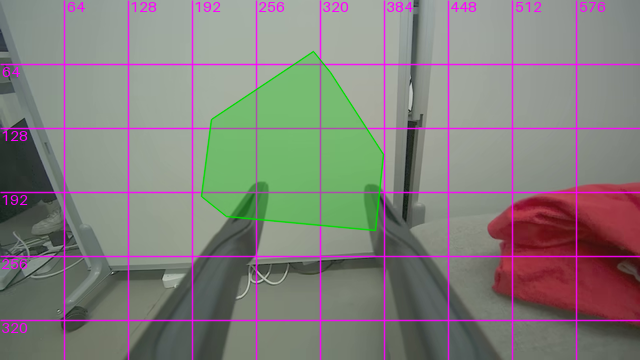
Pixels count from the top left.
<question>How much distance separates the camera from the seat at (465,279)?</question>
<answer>~30.5 centimetres.</answer>
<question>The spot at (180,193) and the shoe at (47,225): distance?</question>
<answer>~104.9 centimetres.</answer>
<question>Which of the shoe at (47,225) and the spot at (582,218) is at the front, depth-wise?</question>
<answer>The spot at (582,218).</answer>
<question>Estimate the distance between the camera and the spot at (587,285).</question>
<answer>~21.2 centimetres.</answer>
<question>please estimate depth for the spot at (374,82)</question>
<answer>~59.8 centimetres.</answer>
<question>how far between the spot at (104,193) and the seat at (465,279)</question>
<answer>~91.2 centimetres.</answer>
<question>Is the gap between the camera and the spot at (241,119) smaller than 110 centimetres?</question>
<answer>Yes.</answer>
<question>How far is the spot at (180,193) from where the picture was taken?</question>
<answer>~70.2 centimetres.</answer>
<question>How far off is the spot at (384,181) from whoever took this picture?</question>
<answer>~69.0 centimetres.</answer>
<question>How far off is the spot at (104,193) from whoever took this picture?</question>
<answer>~70.1 centimetres.</answer>
